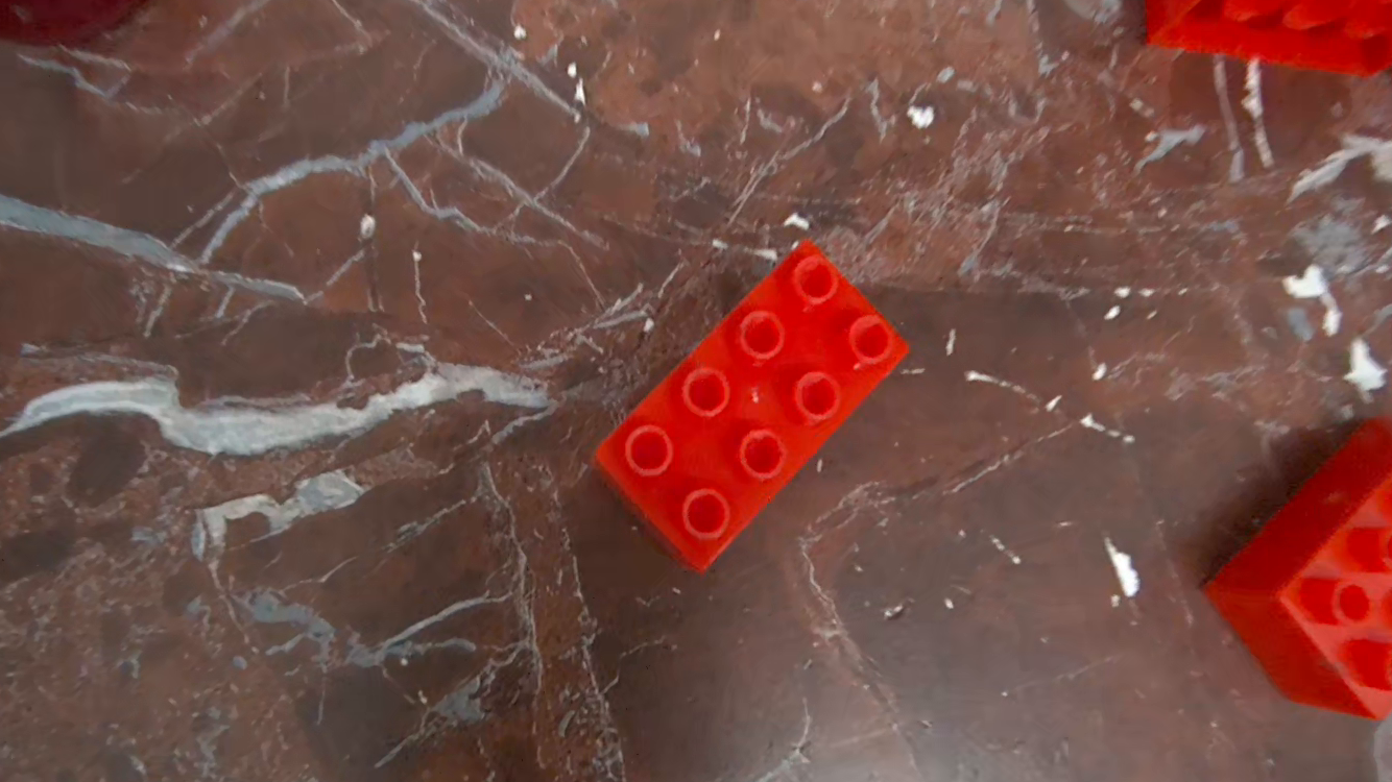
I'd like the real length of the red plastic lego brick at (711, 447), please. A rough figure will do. 6 cm
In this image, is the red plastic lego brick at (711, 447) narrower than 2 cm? no
